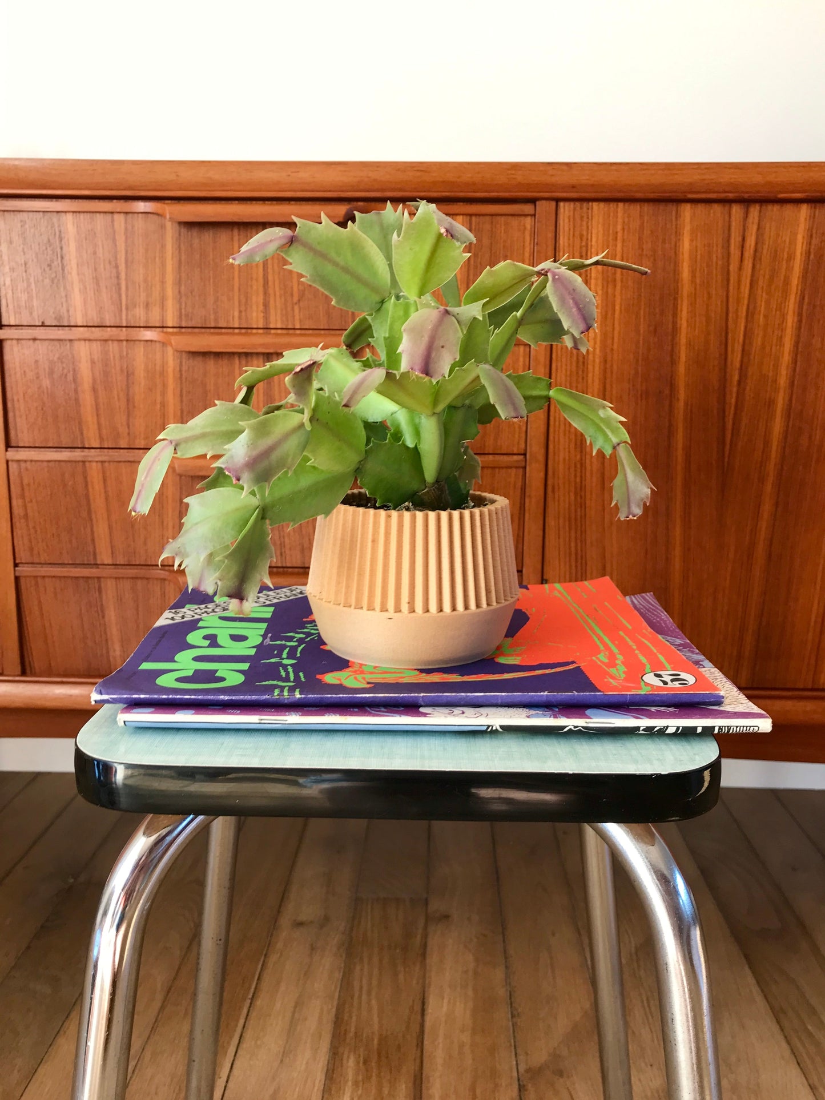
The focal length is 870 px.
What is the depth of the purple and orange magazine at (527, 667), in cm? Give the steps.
Edges: (95, 687), (717, 687)
Actual size ≈ 34.3 cm
Size in pixels = 717 − 95 = 622 px
Depth = focal length × actual size / size in pixels = 870 × 34.3 / 622 = 48.0 cm
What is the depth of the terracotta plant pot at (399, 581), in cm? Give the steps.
Edges: (306, 584), (518, 584)
Actual size ≈ 11.5 cm
Size in pixels = 518 − 306 = 212 px
Depth = focal length × actual size / size in pixels = 870 × 11.5 / 212 = 47.2 cm
